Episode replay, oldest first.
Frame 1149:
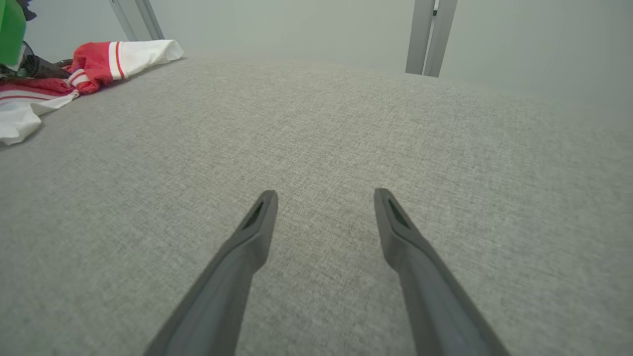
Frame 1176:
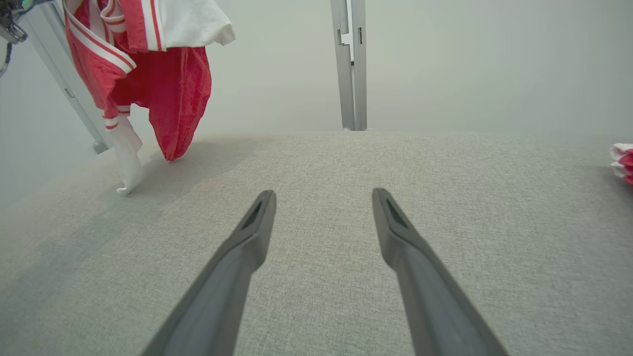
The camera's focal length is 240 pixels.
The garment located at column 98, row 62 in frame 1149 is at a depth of 12.5 inches.
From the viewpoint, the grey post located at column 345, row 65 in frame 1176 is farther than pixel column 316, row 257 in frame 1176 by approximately 17.6 inches.
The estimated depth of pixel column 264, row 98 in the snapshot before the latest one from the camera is 9.1 inches.
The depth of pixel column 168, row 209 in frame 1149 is 5.4 inches.
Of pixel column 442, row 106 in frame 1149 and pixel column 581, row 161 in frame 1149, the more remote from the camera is pixel column 442, row 106 in frame 1149.
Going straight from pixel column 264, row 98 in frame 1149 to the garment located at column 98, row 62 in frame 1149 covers 10.7 inches.
